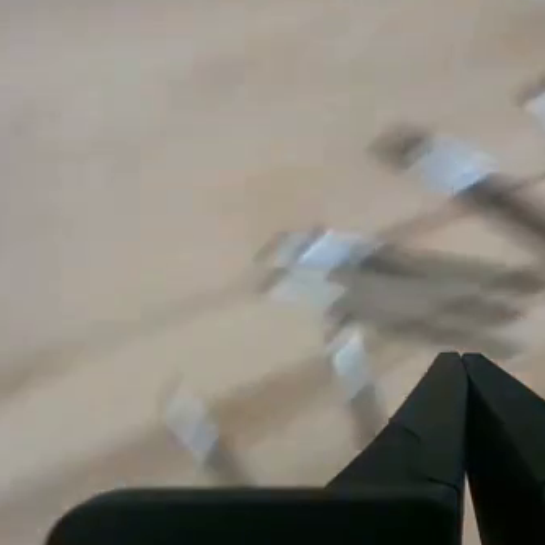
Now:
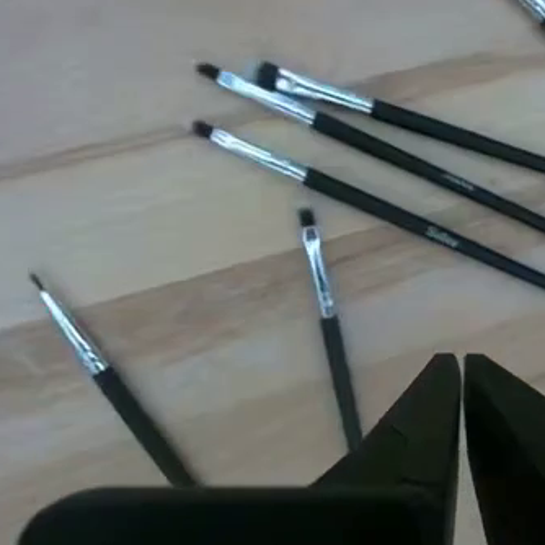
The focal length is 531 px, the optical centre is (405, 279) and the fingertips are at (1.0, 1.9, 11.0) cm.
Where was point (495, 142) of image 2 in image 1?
[449, 264]
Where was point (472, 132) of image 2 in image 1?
[434, 260]
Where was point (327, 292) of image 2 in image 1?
[356, 378]
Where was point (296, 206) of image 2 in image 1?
[322, 329]
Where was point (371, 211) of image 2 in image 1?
[375, 319]
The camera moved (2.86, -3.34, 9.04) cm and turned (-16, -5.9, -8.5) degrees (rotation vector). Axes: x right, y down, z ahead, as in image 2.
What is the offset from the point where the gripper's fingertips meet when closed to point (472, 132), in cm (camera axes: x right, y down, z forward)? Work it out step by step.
Match in image 1: (434, 260)
Lens distortion: small
Without the rotation = (434, 260) rotated by (16, 5.9, 8.5) degrees = (507, 114)
Parallax in x = 507 - 472 = 35 px
Pixels from centre = 507 - 405 = 102 px
Depth = (focal length * move right - pixels from centre * move ahead) / parallax = (531 * 2.86 - 102 * 9.04) / 35 = (1518.66 - 922.08) / 35 = 596.58 / 35 = 17.0 cm
Right of the camera = (x - centre x) * depth / focal length = (472 - 405) * 17.0 / 531 = 2.1 cm
Down from the camera = (y - centre y) * depth / focal length = (132 - 279) * 17.0 / 531 = -4.7 cm
Offset = (right, down, depth) - fingertips = (2.1, -4.7, 17.0) - (1.0, 1.9, 11.0) = (1.1, -6.6, 6.0) cm
Between the fingers? no
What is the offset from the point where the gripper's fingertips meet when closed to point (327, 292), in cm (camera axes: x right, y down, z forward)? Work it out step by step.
Match in image 1: (356, 378)
Lens distortion: small
Without the rotation = (356, 378) rotated by (16, 5.9, 8.5) degrees = (408, 225)
Parallax in x = 408 - 327 = 81 px
Pixels from centre = 408 - 405 = 3 px
Depth = (focal length * move right - pixels from centre * move ahead) / parallax = (531 * 2.86 - 3 * 9.04) / 81 = (1518.66 - 27.12) / 81 = 1491.54 / 81 = 18.4 cm
Right of the camera = (x - centre x) * depth / focal length = (327 - 405) * 18.4 / 531 = -2.7 cm
Down from the camera = (y - centre y) * depth / focal length = (292 - 279) * 18.4 / 531 = 0.5 cm
Offset = (right, down, depth) - fingertips = (-2.7, 0.5, 18.4) - (1.0, 1.9, 11.0) = (-3.7, -1.4, 7.4) cm
Between the fingers? no
